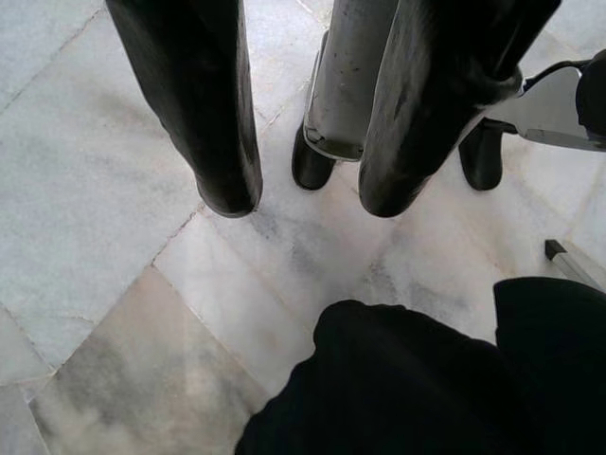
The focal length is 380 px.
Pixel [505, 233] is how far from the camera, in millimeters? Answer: 665
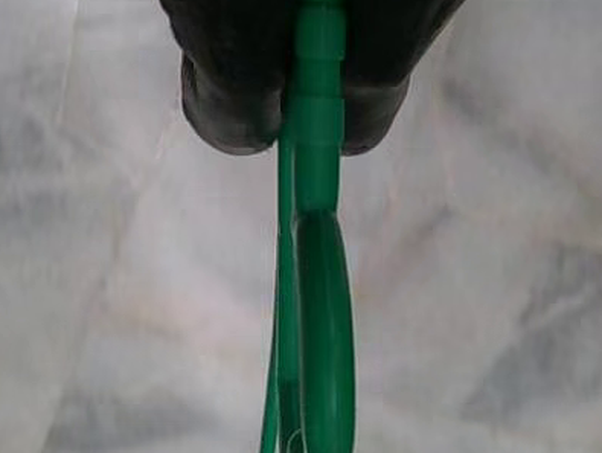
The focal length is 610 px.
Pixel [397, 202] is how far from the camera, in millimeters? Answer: 660
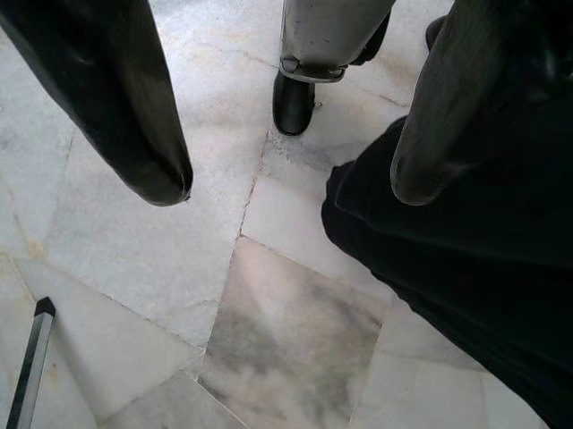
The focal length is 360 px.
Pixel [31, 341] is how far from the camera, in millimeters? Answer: 569
